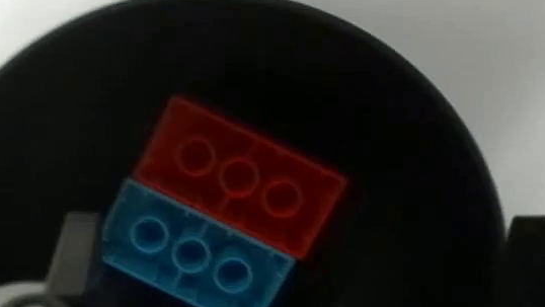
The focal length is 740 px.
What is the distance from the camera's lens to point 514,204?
10.94 inches

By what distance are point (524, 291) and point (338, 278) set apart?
110 mm

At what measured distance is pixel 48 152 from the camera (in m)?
0.238

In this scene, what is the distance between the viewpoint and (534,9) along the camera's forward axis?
265mm

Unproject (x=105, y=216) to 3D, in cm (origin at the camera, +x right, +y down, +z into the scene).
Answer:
(-5.9, 2.2, 25.7)

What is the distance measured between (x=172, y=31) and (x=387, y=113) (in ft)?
0.217

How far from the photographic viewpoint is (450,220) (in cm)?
22.5

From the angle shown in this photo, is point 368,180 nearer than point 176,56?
No

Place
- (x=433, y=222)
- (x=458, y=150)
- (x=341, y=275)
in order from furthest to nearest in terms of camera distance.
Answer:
(x=341, y=275) > (x=433, y=222) > (x=458, y=150)

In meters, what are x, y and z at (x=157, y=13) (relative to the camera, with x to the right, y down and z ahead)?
(-0.031, -0.037, 0.199)

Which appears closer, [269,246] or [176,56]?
[176,56]

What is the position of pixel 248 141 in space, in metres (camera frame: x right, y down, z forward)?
(-0.008, -0.004, 0.246)

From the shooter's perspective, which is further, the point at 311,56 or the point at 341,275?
the point at 341,275

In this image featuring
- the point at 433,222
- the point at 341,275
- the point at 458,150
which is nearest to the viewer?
the point at 458,150

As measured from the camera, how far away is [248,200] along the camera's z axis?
250mm

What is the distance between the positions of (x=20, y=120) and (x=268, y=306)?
115 millimetres

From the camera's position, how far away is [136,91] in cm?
23.8

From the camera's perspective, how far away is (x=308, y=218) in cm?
25.0

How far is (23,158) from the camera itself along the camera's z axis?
0.232 meters

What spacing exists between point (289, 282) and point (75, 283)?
15.8 centimetres

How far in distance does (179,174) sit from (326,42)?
7.1 centimetres

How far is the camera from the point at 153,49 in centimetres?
21.9

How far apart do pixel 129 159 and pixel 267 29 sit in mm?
75
